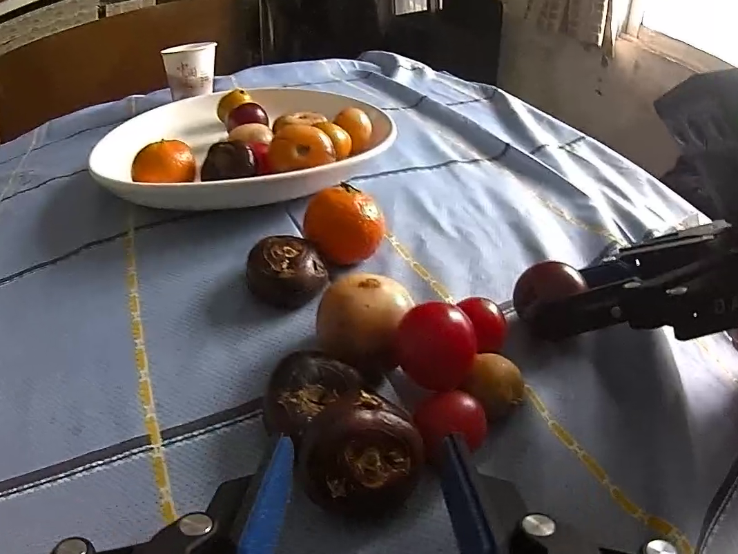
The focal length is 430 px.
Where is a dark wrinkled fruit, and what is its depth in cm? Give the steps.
Position in the image: (285, 270)
Edge pixels: (246, 271), (327, 271)
Apparent span = 327 - 246 = 81 px
Physical span ~ 4.1 cm
Depth = focal length * physical span / apparent span = 430 * 4.1 / 81 = 21.8 cm
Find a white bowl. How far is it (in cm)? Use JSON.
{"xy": [189, 120], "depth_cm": 36.8}
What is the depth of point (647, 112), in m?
1.07
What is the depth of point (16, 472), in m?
0.13
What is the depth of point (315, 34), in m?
1.07
